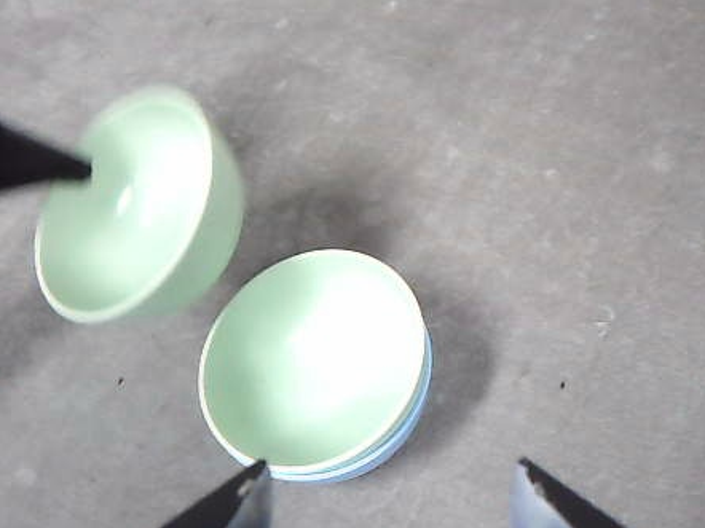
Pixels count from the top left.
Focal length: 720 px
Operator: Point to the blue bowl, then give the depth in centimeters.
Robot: [410, 410], 39 cm
